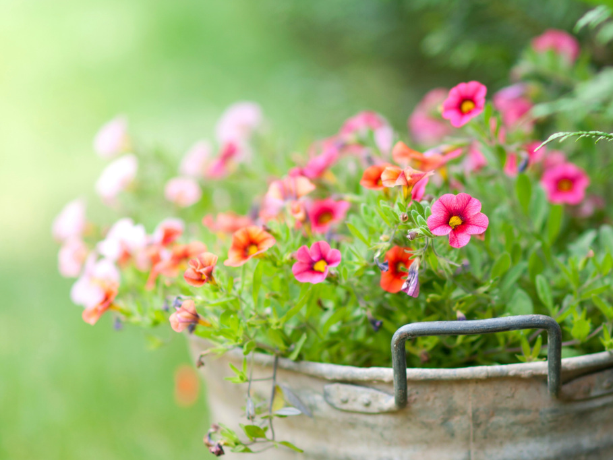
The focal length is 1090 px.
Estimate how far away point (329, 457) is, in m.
0.797
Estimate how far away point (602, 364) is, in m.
0.761
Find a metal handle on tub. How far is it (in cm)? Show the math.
Position in the image: (477, 330)
Edge pixels: (391, 351), (561, 338)
Span in pixels = √((561 - 391)² + (351 - 338)²) = 170 px
Physical span ≈ 11.3 cm
Depth = focal length · physical span / span in pixels = 1090 · 11.3 / 170 = 72.5 cm
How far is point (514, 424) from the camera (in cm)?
76.5
